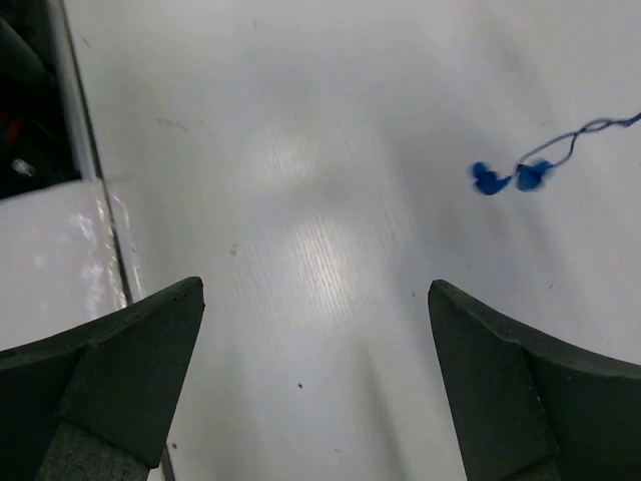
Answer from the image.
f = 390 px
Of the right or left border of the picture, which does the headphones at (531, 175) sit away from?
Left
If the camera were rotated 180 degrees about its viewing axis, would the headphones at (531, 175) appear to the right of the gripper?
No
